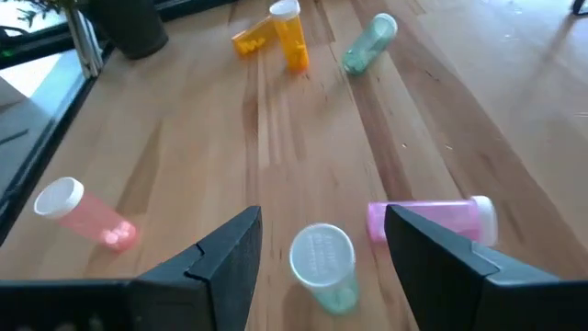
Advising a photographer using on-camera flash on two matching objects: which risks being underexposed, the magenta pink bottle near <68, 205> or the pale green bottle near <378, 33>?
The pale green bottle.

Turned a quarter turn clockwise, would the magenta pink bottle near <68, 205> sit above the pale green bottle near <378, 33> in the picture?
Yes.

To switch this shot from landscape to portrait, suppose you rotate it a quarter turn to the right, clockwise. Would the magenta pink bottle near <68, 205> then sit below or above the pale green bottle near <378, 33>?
Above.

